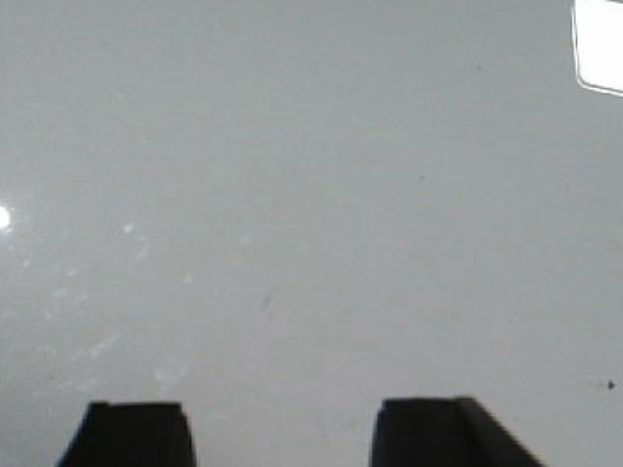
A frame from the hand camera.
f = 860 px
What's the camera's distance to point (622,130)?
0.458 m

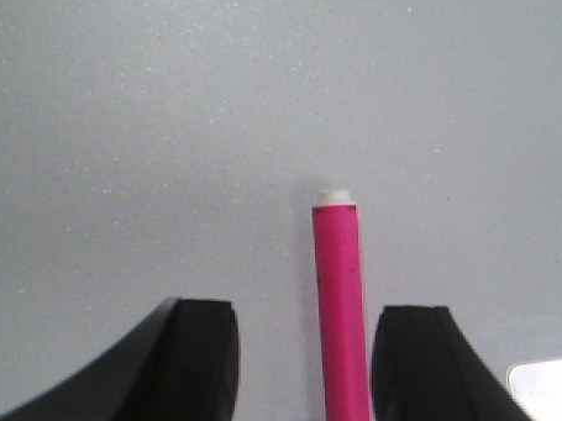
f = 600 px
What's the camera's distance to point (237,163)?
0.222 m

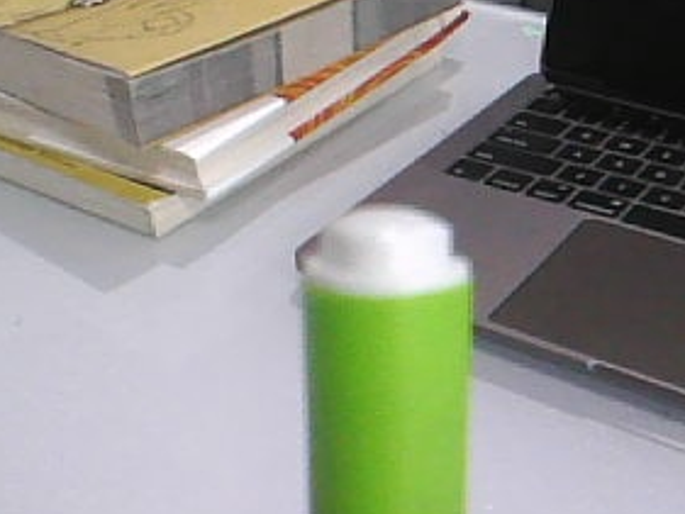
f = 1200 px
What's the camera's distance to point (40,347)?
0.426 m

